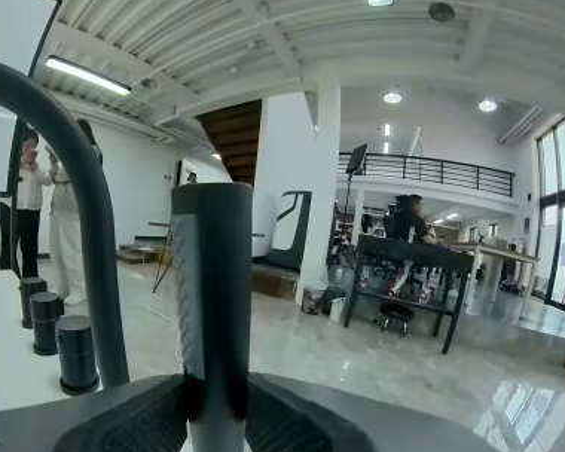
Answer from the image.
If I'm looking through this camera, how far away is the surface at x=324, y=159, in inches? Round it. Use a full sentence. The estimated depth of the surface at x=324, y=159 from the camera is 104 inches.
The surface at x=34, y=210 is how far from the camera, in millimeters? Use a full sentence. The surface at x=34, y=210 sits 1239 millimeters from the camera.
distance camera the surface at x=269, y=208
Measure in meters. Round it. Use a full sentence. The distance between the lens and the surface at x=269, y=208 is 3.33 meters.
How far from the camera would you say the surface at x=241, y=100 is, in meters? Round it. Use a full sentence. The surface at x=241, y=100 lies at roughly 3.21 meters from the camera.
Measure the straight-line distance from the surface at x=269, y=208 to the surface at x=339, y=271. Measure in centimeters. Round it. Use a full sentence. A string stretched from the surface at x=269, y=208 to the surface at x=339, y=271 would measure 133 centimeters.
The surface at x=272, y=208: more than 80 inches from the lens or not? Yes
